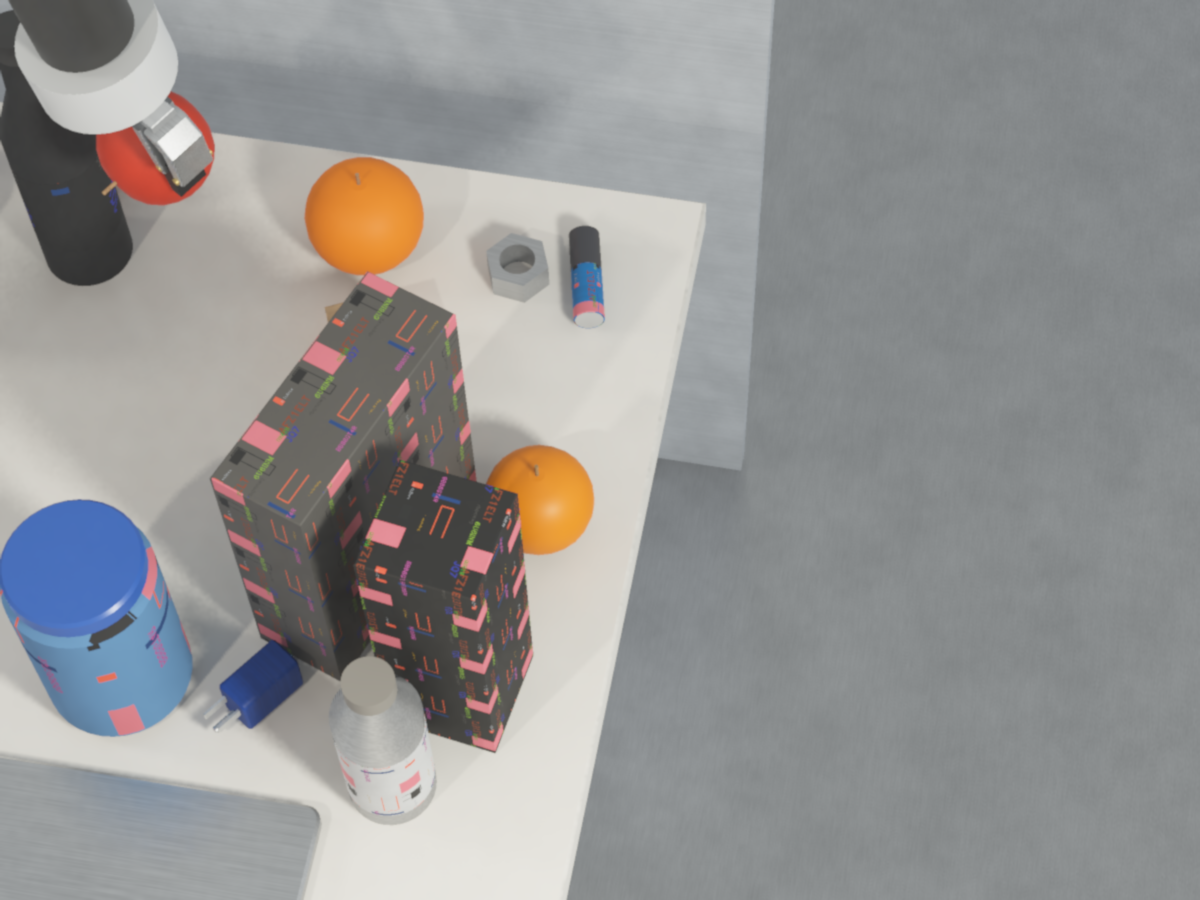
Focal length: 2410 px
| further back: the point at 432,294 or the point at 1187,676 | point at 1187,676 |
| line length the jar at 95,617 to the nut at 518,253 (centimetres) | 43 |
| more remote of the jar at 95,617 and the point at 825,70 | point at 825,70 |
| the nut at 518,253 distance from viewpoint (centimetres) | 163 |
| lens-to-box at 449,599 distance (centimetres) | 129 |
| the point at 386,741 depth from viewpoint (centimetres) | 134 |
